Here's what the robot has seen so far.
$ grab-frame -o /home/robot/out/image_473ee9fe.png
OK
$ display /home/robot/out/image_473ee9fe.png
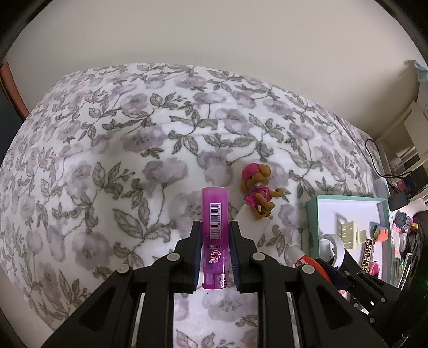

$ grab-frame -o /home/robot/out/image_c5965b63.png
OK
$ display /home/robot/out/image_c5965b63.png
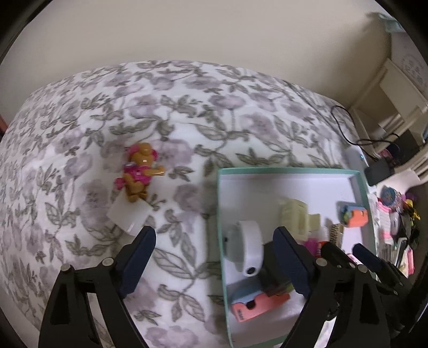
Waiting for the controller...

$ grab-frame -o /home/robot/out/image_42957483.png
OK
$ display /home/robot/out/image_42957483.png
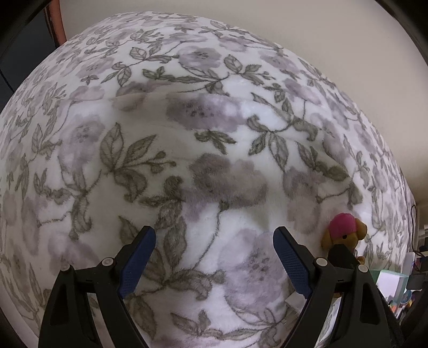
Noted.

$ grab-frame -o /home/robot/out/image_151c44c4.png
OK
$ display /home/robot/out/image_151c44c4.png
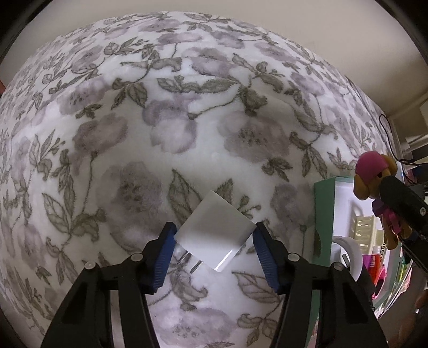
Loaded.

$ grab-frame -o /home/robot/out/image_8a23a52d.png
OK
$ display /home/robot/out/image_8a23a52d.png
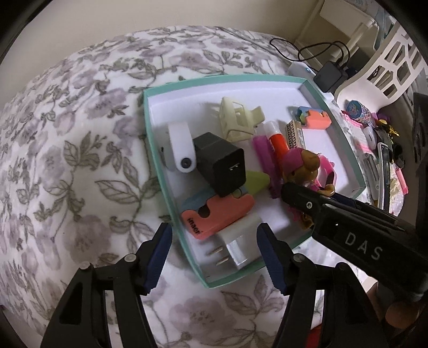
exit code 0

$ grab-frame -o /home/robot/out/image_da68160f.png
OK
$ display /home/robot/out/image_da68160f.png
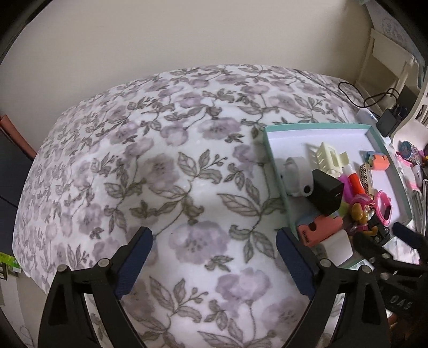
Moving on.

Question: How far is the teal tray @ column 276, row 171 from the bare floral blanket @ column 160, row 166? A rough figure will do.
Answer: 181 millimetres

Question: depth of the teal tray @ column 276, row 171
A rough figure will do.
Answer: 217 millimetres

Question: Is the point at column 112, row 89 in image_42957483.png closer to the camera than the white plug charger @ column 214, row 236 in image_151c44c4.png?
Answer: no

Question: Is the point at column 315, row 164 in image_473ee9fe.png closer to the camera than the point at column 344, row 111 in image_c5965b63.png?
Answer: yes

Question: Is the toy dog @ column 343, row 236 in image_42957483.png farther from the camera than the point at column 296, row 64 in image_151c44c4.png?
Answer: no

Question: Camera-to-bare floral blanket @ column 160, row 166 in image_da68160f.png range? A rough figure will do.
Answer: 263 millimetres

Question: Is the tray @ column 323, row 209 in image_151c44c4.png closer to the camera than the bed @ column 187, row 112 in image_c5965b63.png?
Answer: yes

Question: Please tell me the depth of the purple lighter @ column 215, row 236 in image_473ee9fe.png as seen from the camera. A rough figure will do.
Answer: 117 millimetres

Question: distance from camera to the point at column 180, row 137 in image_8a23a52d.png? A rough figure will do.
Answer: 138 millimetres

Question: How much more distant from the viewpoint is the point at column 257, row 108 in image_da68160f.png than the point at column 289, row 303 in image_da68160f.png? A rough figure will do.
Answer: 139 millimetres

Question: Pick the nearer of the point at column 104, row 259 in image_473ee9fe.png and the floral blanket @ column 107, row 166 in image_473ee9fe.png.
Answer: the point at column 104, row 259 in image_473ee9fe.png

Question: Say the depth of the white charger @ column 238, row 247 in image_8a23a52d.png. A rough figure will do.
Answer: 141 millimetres

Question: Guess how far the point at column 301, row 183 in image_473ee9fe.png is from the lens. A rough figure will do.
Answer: 255 millimetres

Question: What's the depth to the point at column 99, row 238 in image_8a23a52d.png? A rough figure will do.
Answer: 147 millimetres

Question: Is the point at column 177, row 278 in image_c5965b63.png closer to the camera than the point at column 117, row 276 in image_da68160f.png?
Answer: no

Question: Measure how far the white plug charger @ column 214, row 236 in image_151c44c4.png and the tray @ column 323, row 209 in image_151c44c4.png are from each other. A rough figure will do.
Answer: 112 millimetres

